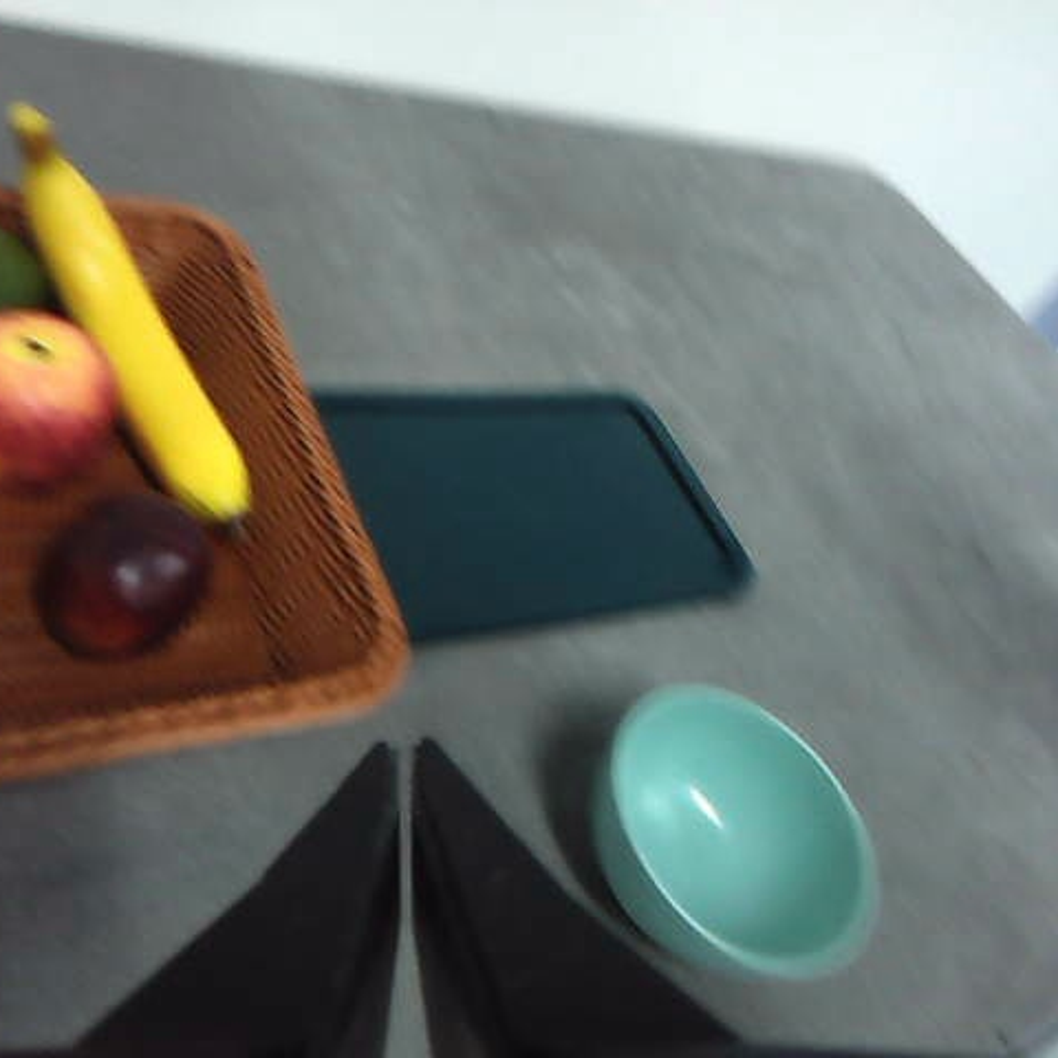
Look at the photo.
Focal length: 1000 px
Q: Does the dark maroon glossy plum fit in 10 cm of space side to side? Yes or no?
A: yes
Q: The dark maroon glossy plum at (122, 574) to the yellow banana at (181, 435), how far?
A: around 9.3 cm
Q: Can you tell me which is farther away, the yellow banana or the dark maroon glossy plum?
A: the yellow banana
